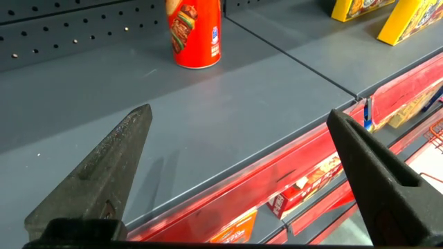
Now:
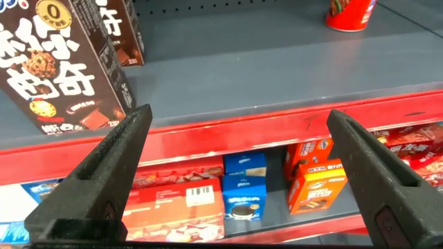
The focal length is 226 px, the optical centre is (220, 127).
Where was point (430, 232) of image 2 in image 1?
on the gripper
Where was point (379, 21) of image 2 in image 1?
[234, 45]
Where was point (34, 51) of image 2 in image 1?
out of view
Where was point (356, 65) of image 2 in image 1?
[209, 118]
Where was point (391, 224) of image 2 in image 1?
on the gripper
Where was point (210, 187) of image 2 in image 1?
out of view
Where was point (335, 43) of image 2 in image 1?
[186, 87]
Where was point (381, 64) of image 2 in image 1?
[236, 110]
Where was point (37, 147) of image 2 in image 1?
out of view
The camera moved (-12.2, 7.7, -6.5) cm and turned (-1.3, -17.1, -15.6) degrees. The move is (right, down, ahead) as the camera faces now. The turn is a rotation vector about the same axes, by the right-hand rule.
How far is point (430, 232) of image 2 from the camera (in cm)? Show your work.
In image 1: it moves with the camera, so can't triangulate
Estimated depth ≈ 6.1 cm
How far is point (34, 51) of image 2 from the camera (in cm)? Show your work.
In image 1: out of view, so can't triangulate
Estimated depth ≈ 15.9 cm
